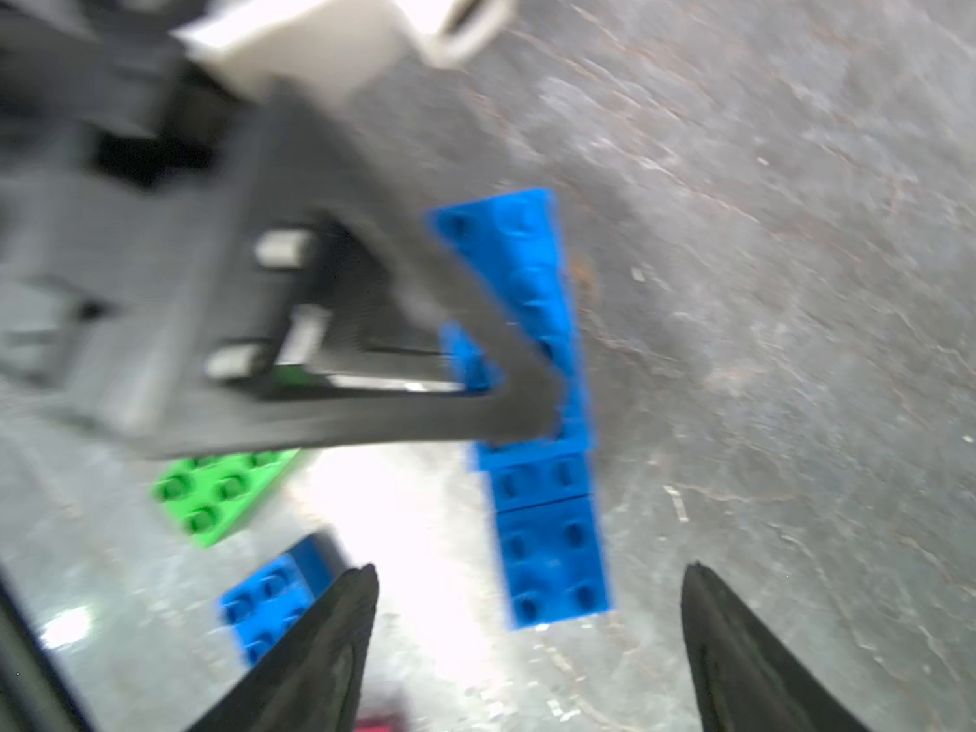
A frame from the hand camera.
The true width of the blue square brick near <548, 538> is 2.7 cm.
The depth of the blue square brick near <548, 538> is 12.0 cm.
